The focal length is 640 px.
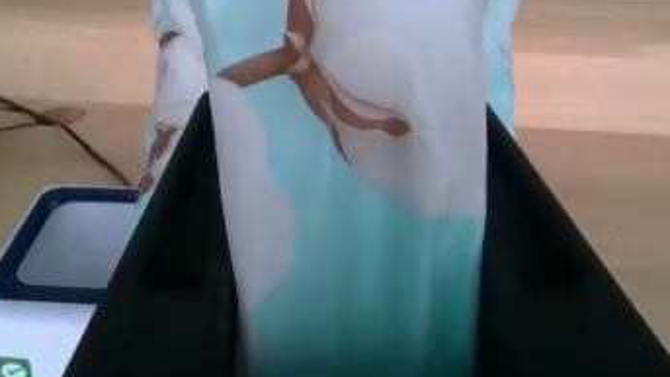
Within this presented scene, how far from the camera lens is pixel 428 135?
7.8 centimetres

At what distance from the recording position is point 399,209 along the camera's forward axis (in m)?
0.079

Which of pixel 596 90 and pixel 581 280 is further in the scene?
pixel 596 90

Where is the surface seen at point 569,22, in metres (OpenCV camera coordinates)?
(0.201, -0.142, 0.556)

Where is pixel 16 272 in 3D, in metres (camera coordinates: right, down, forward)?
(-0.165, 0.044, 0.331)

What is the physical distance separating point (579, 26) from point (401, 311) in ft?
1.769

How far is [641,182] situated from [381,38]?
1.691ft

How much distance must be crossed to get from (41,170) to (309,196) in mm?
523

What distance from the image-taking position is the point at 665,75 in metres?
0.573

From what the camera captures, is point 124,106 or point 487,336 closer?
point 487,336

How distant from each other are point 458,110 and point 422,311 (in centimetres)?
2.5

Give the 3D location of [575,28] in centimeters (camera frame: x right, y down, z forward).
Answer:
(20.7, -13.7, 55.9)

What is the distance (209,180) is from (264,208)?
0.064 feet

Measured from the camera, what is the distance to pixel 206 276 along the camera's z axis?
0.083m

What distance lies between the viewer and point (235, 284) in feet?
0.271

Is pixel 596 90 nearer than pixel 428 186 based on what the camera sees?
No

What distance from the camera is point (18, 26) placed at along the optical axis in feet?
2.067

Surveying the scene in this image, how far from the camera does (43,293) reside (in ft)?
1.042

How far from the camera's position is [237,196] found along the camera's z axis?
8.1 centimetres

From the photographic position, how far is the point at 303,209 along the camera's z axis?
8.0 centimetres
